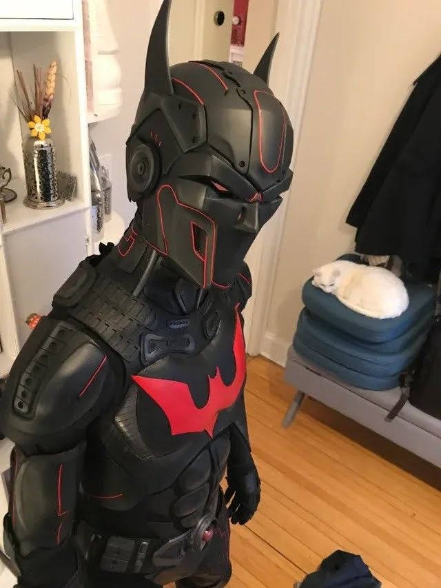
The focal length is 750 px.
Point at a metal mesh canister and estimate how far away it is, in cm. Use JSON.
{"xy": [40, 174], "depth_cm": 183.7}
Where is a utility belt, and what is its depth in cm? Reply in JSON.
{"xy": [142, 549], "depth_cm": 163.4}
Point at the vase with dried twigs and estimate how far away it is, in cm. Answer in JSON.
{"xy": [39, 137], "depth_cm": 181.4}
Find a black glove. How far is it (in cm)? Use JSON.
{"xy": [242, 493], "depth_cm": 189.4}
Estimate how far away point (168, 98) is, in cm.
135.3
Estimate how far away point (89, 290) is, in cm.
143.4
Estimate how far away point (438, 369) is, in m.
2.411
